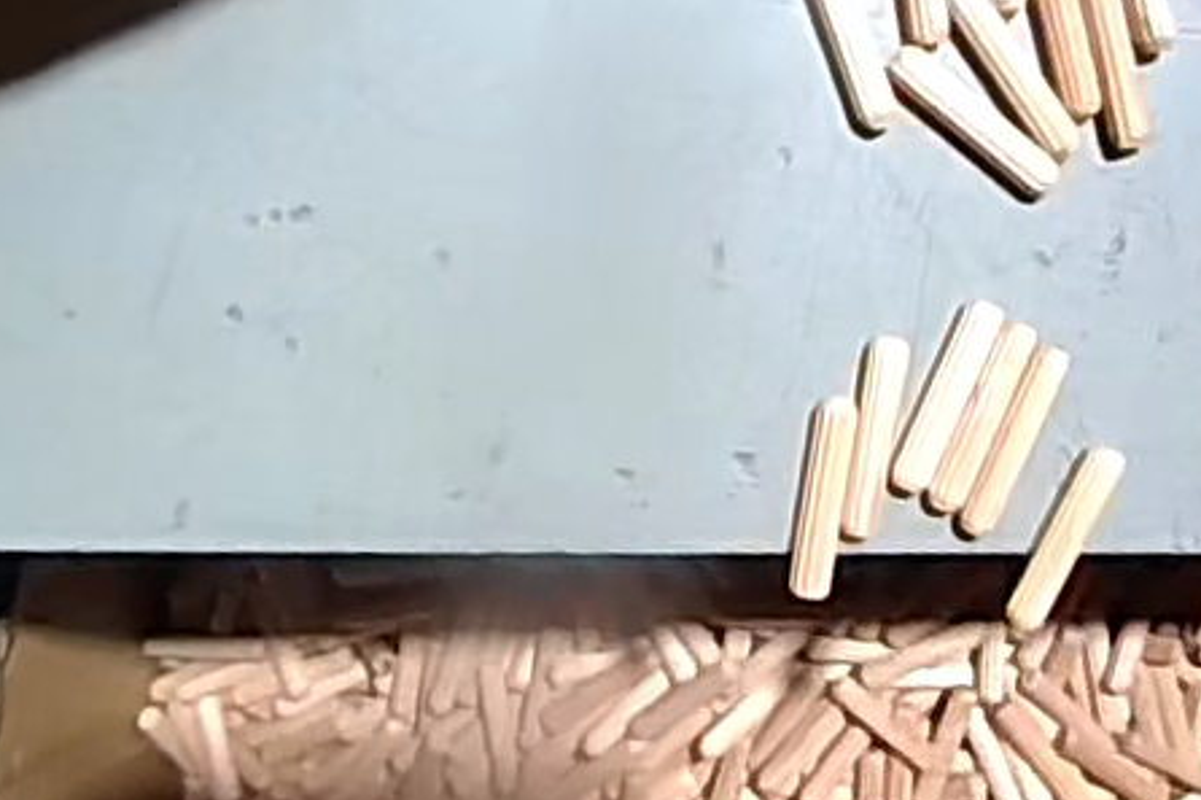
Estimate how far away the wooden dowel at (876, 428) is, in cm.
23.1
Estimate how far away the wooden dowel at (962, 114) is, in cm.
22.9
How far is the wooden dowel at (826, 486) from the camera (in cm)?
23.3
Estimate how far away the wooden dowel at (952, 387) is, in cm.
23.1
